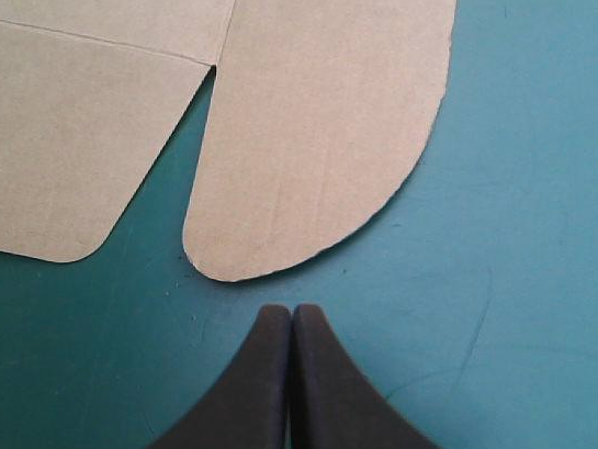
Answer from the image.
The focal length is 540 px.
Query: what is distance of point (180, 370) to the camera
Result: 20.1 centimetres
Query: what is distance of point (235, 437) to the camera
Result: 7.1 centimetres
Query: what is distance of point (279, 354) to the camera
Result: 9.6 centimetres
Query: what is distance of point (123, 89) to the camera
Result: 22.3 centimetres
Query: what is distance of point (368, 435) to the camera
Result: 7.3 centimetres
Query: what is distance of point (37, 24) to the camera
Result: 23.0 centimetres
